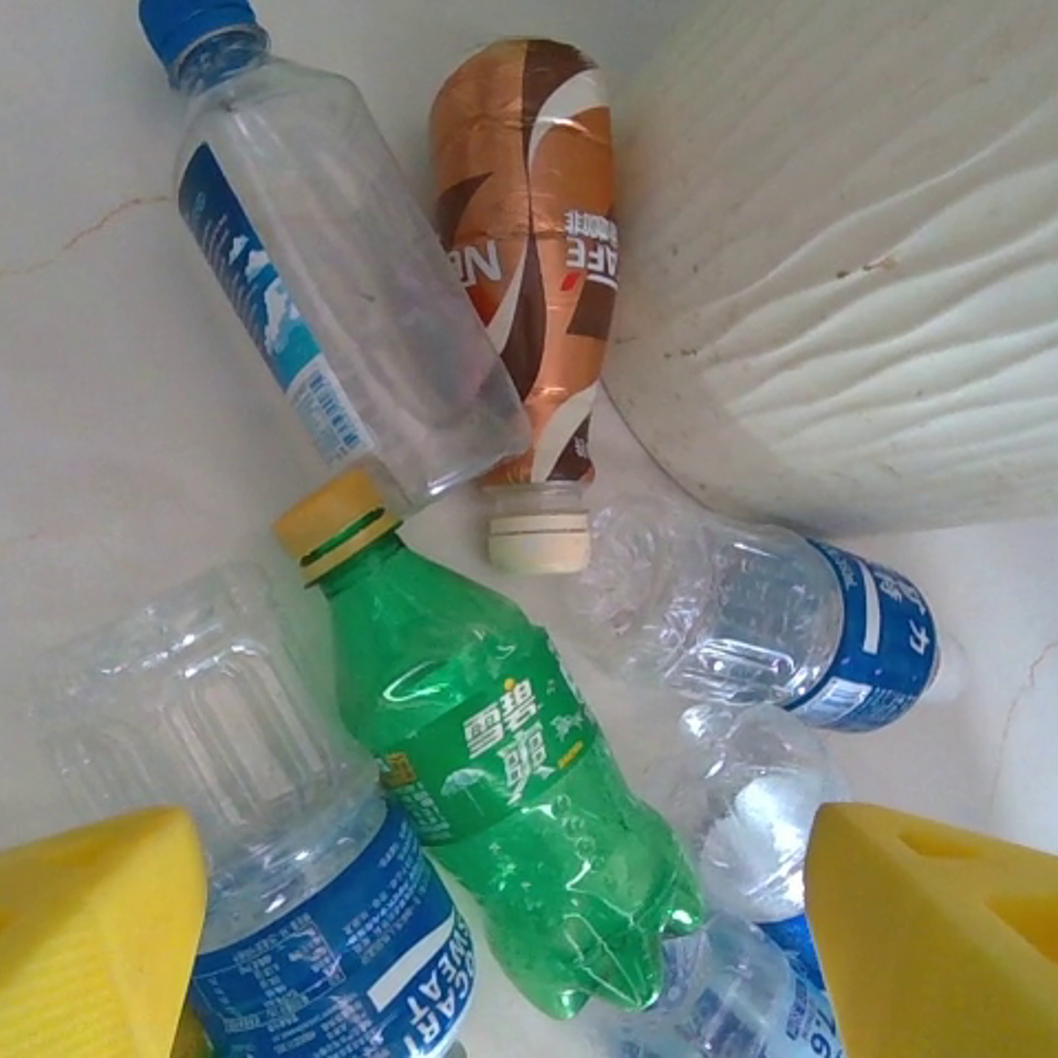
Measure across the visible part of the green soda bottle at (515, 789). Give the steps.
True size: about 16.4 cm
Opposite edges: (324, 488), (650, 1002)
Apparent size = sqrt((650 - 324)^2 + (1002 - 488)^2) = 609 px
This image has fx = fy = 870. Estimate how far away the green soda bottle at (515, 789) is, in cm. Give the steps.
Depth = focal length * true size / apparent size = 870 * 16.4 / 609 = 23.4 cm
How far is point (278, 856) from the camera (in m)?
0.188
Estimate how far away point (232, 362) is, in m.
0.262
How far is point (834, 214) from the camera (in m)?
0.222
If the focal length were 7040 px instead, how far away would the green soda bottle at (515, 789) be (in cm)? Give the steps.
Depth = focal length * true size / apparent size = 7040 * 16.4 / 609 = 189.6 cm
